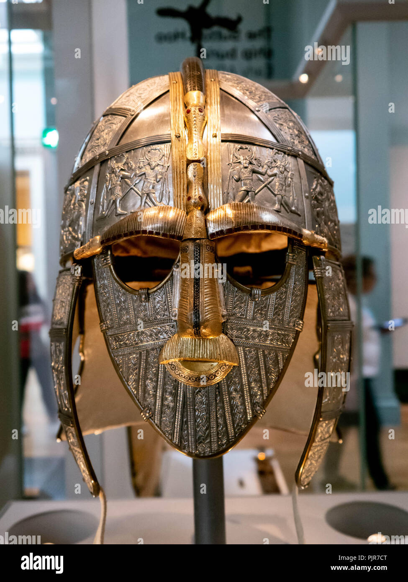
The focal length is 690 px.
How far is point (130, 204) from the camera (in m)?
0.524
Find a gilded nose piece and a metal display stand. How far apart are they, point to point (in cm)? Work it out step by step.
Gilded nose piece: pixel (198, 302), depth ≈ 49.2 cm
Metal display stand: pixel (209, 501), depth ≈ 58.3 cm
Offset across the image ≈ 17.0 cm
Depth offset = 58.3 - 49.2 = 9.1 cm
Distance = √(offset across the image² + depth offset²) = √(17.0² + 9.1²) = 19.3 cm
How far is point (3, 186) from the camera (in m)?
0.776
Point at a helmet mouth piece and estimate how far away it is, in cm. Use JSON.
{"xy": [199, 358], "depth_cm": 48.3}
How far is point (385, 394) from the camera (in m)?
0.830
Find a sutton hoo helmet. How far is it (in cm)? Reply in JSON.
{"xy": [193, 268], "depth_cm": 49.6}
